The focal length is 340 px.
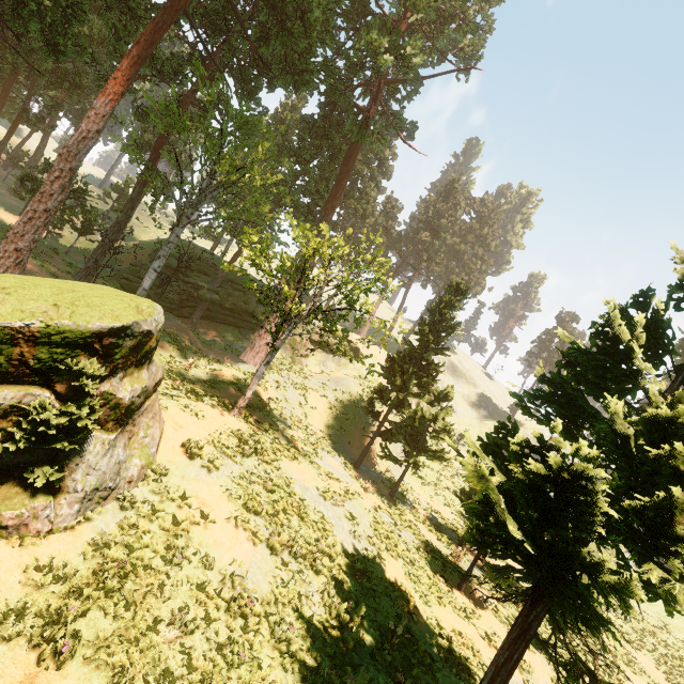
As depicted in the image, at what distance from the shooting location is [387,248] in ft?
182

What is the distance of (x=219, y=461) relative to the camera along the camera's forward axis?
38.4 ft

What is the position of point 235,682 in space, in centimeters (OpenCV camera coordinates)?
(-216, 692, 696)

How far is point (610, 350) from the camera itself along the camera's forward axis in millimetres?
8102

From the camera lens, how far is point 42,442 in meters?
7.23

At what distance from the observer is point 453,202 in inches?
2119

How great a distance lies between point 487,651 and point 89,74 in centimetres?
5965

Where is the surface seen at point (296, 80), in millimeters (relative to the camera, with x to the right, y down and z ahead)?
(-3204, -18433, 24125)

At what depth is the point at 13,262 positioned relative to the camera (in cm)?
1761

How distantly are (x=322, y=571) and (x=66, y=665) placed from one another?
6.97 meters

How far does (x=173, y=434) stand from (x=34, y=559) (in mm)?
5016

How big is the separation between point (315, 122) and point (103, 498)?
3612 centimetres

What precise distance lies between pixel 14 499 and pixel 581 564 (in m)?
10.7

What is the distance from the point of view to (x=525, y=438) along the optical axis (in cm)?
675

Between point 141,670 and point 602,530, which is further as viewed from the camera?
point 141,670

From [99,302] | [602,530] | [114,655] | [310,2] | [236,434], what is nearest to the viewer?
[602,530]

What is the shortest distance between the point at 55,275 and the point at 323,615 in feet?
87.4

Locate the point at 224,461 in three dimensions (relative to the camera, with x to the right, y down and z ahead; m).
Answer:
(-4.11, 4.19, 12.02)

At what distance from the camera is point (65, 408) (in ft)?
23.4

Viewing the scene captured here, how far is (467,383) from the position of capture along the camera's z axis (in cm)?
7750

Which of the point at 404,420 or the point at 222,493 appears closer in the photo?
the point at 222,493

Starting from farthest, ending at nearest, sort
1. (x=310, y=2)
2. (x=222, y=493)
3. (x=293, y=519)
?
(x=310, y=2) → (x=293, y=519) → (x=222, y=493)

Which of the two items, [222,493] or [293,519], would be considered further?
[293,519]
